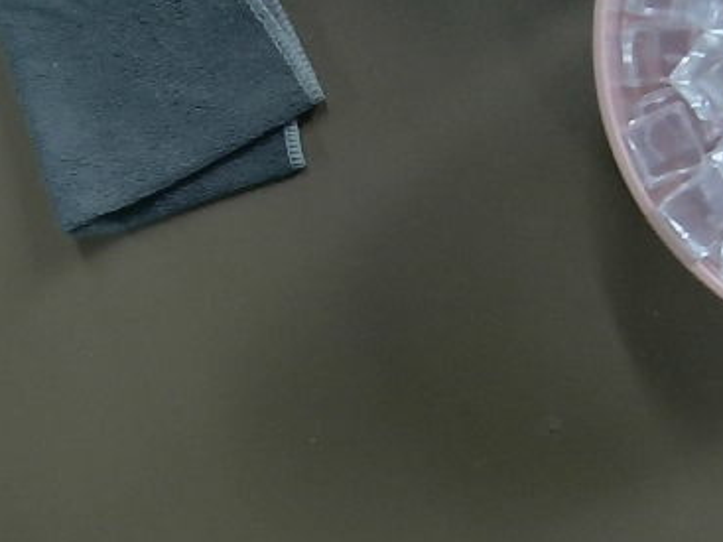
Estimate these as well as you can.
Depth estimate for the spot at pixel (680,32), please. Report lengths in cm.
29.5 centimetres

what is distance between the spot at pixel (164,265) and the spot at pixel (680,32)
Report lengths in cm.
23.5 centimetres

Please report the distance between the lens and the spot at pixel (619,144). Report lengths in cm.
26.9 centimetres

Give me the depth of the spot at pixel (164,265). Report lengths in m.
0.407 metres

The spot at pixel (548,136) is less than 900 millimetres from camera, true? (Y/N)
Y

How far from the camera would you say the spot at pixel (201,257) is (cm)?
40.3 centimetres

